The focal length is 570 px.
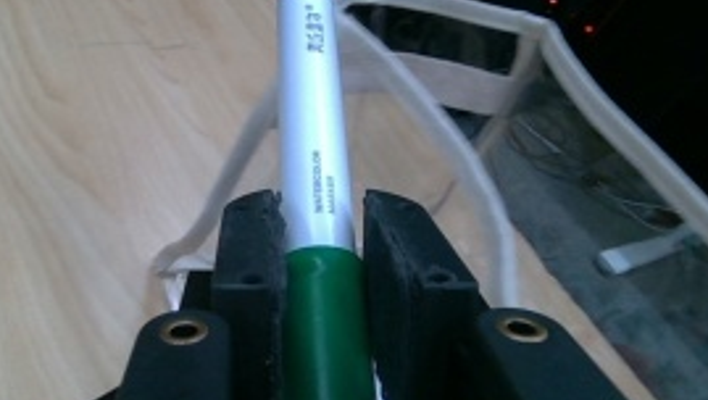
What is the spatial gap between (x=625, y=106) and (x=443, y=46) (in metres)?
1.753

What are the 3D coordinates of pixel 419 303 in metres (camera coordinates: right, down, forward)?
(0.008, 0.014, 0.078)

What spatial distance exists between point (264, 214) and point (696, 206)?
0.204 metres

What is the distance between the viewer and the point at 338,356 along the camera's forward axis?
0.289 ft

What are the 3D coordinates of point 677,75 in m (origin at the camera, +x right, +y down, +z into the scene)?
(0.896, -0.352, 1.739)

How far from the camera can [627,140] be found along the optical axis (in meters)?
0.263

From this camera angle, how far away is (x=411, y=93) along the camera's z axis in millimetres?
218

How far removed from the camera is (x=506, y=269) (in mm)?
178

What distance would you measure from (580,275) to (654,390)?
0.342 ft

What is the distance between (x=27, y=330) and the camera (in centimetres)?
28.9

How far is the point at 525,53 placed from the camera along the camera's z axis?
322 mm

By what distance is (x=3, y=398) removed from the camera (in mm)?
263

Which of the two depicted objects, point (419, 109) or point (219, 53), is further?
point (219, 53)

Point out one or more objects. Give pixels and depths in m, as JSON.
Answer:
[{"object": "green marker", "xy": [311, 146], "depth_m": 0.122}]

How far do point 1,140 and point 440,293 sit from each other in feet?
1.236

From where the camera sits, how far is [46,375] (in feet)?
0.918

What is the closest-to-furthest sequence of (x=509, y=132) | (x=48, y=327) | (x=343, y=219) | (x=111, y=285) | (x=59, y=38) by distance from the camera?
(x=343, y=219), (x=48, y=327), (x=111, y=285), (x=509, y=132), (x=59, y=38)

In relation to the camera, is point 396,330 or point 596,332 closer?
point 396,330
